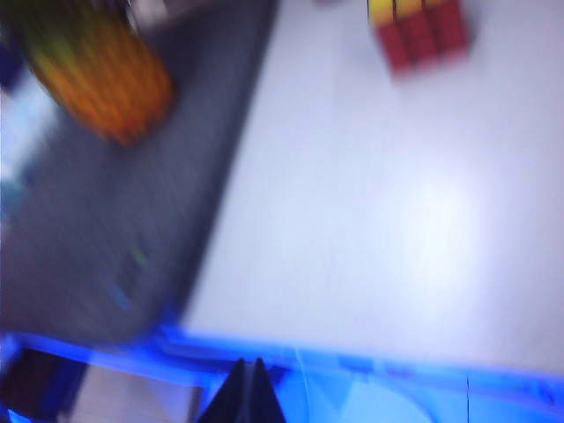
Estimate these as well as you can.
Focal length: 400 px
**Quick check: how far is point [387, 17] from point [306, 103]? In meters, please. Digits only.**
0.087

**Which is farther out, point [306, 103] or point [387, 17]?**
point [306, 103]

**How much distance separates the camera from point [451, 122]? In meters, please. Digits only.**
0.247

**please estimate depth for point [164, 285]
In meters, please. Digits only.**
0.267

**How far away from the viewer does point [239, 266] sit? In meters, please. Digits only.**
0.271

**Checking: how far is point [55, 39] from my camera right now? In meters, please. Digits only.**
0.328

